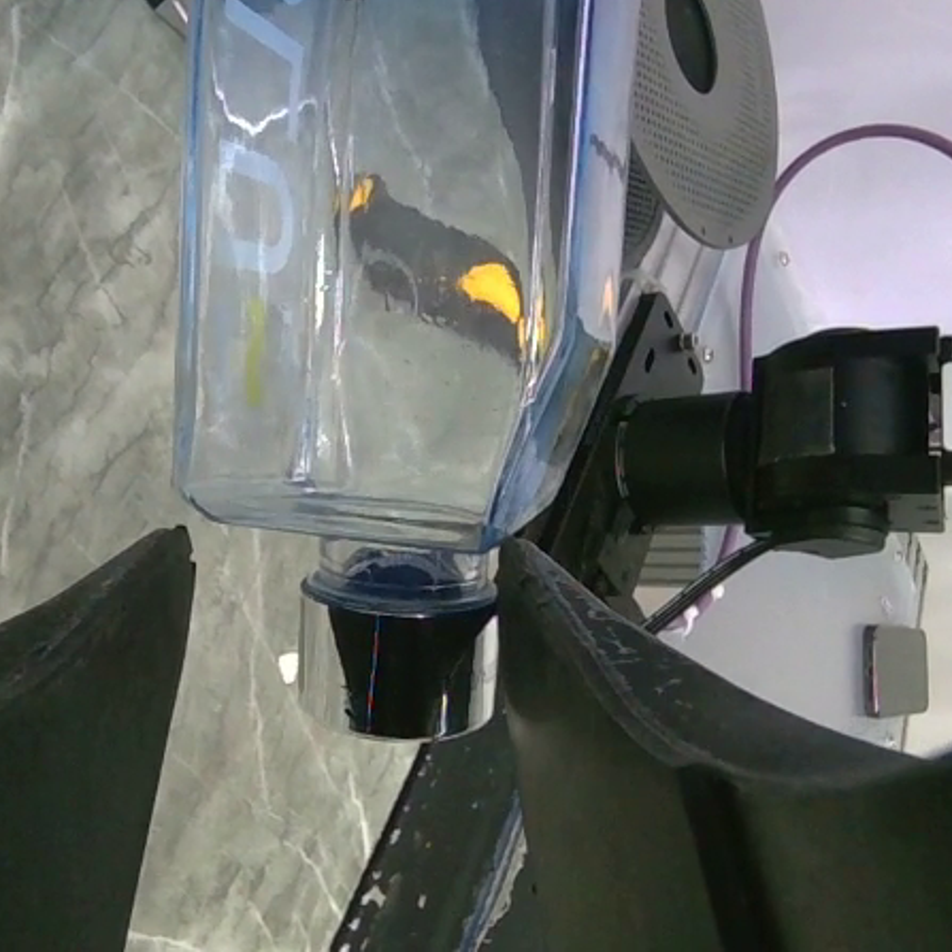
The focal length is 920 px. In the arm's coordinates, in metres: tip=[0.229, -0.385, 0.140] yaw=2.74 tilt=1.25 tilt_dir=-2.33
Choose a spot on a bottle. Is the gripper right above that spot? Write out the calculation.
Bottle: at (405, 162)
Spot straight below the gripper: (343, 554)
Offset right in the picture ≈ -0.024 m, ignoring height (the point only appears right of the landing spot because of the viewpoint)
Offset up in the picture ≈ 0.046 m
Picture right, in the arm's axes = (cos(yaw), sin(yaw)) = (cos(2.74), sin(2.74)) = (-0.920, 0.391)
Picture up, in the arm's axes = (-sin(yaw), cos(yaw)) = (-0.391, -0.920)
Move = offset right × picture right + offset up × picture up = -0.024 × (-0.920, 0.391) + 0.046 × (-0.391, -0.920) = (0.004, -0.052) m
Goal = tip + move = (0.229, -0.385) + (0.004, -0.052) = (0.233, -0.437) m
Length of the move = √(0.004² + (-0.052)²) = 0.052 m
Lined up (within 0.02 m)? 0.052 ≥ 0.02, so no
